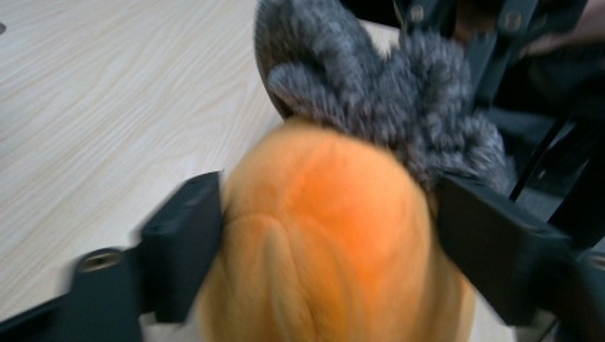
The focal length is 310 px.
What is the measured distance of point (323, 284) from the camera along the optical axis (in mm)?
83

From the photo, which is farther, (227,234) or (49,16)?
(49,16)

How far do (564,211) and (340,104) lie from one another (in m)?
0.483

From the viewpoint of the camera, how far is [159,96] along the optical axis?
0.917ft

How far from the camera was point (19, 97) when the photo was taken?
0.844 feet

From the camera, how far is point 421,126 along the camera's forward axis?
10.0cm

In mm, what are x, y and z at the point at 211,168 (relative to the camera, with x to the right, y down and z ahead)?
(-68, -2, 232)

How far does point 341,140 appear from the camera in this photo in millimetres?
100

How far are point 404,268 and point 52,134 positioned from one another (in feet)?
0.887

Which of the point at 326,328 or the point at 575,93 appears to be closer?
the point at 326,328

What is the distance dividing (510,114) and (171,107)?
1439 mm

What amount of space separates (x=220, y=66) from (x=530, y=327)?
1.059ft

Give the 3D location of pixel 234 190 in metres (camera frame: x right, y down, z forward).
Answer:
(-0.020, 0.006, 0.094)

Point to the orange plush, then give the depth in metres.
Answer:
[321, 235], 0.086 metres

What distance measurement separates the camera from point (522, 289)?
0.210ft

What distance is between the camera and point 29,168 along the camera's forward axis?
0.213 metres

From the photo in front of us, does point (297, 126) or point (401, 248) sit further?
point (297, 126)

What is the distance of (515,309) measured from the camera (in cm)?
6.5
